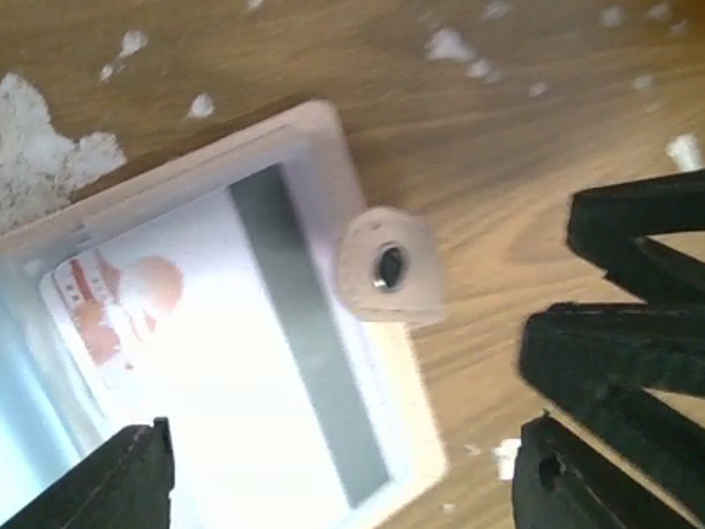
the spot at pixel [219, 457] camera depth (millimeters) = 153
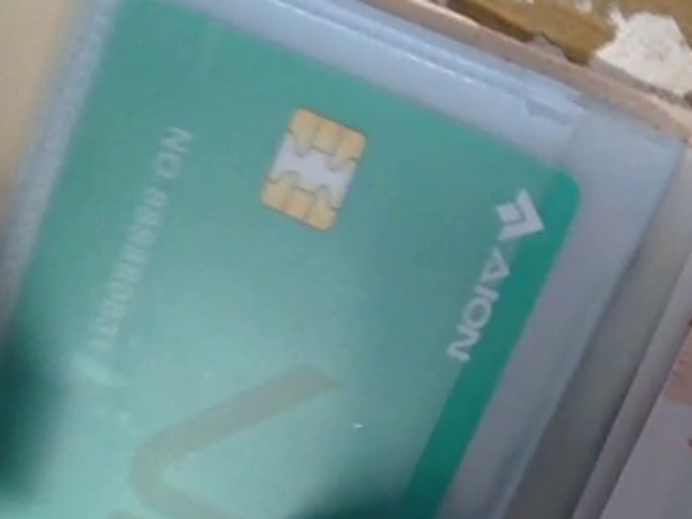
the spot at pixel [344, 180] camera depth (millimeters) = 91
